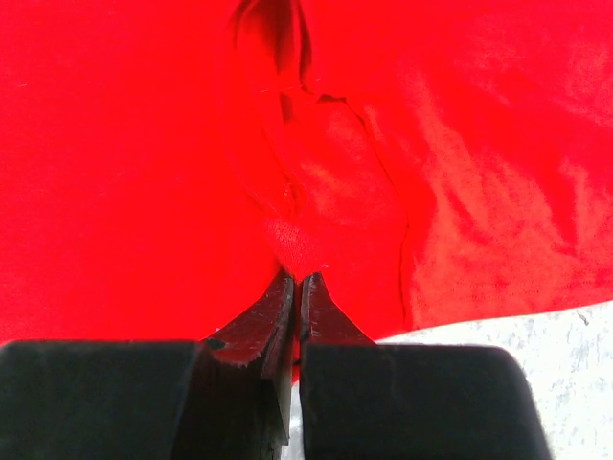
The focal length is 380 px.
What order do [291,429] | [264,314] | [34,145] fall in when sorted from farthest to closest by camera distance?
1. [34,145]
2. [264,314]
3. [291,429]

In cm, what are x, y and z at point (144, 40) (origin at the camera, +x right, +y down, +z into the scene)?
(-7.7, -8.5, 17.0)

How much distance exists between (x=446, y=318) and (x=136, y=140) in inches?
7.82

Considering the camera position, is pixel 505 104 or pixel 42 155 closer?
pixel 42 155

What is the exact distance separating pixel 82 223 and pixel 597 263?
0.30 m

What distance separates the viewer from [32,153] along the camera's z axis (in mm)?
170

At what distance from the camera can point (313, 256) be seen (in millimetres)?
143

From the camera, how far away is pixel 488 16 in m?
0.20

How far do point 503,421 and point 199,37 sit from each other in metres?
0.19

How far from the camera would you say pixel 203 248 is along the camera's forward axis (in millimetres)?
192

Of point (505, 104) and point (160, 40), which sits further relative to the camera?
point (505, 104)

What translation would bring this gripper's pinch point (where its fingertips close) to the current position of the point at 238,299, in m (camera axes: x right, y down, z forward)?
(-0.033, 0.018, 0.045)

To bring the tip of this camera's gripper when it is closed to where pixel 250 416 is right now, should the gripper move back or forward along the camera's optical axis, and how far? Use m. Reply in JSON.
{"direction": "back", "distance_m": 0.092}

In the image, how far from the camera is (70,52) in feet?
0.54

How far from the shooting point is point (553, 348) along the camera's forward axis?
27.0cm

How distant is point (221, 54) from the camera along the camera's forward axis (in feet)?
0.56

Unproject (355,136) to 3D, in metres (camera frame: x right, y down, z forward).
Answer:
(0.022, -0.048, 0.199)

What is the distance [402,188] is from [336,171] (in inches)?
1.49

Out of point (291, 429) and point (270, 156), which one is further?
point (270, 156)

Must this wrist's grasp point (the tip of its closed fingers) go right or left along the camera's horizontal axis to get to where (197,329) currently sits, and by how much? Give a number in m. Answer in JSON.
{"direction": "left", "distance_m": 0.056}

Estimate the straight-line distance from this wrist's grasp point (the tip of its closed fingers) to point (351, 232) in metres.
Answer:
0.07

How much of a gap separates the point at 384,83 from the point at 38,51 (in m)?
0.16

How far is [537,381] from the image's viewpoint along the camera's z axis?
10.73 inches

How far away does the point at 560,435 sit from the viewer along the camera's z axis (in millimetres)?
289

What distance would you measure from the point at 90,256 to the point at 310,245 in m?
0.12

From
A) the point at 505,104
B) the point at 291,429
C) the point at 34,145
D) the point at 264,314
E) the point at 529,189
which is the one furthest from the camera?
the point at 529,189

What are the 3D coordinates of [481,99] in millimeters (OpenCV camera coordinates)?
(91, -70, 203)
